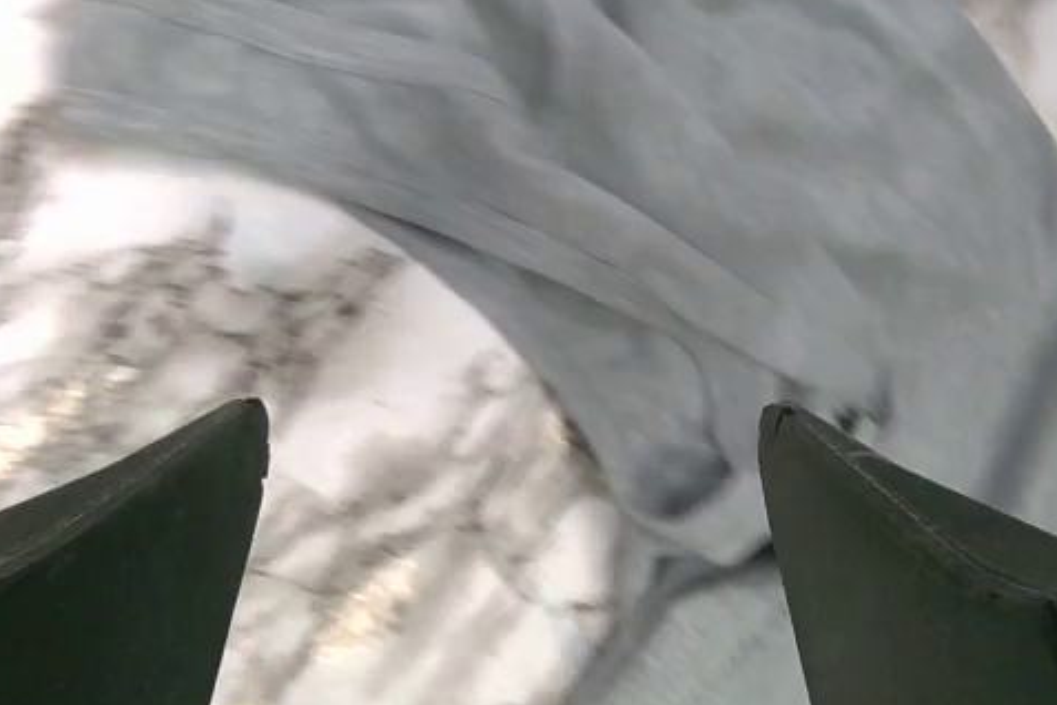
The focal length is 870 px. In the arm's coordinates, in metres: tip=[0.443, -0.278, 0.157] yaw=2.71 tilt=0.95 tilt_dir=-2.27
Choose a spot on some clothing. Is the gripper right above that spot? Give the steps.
Clothing: at (634, 56)
Going straight down, the gripper lands at: (383, 381)
Gap right in the image ~ 0.074 m
Gap up in the image ~ 0.103 m
Image right, in the arm's axes = (cos(yaw), sin(yaw)) = (cos(2.71), sin(2.71)) = (-0.908, 0.418)
Image up, in the arm's axes = (-sin(yaw), cos(yaw)) = (-0.418, -0.908)
Move = gap right * image right + gap up * image up = 0.074 * (-0.908, 0.418) + 0.103 * (-0.418, -0.908) = (-0.110, -0.063) m
New position = tip + move = (0.443, -0.278) + (-0.110, -0.063) = (0.333, -0.341) m
Distance to move = sqrt((-0.110)**2 + (-0.063)**2) = 0.127 m
Lined up (within 0.02 m)? 0.127 >= 0.02, so no
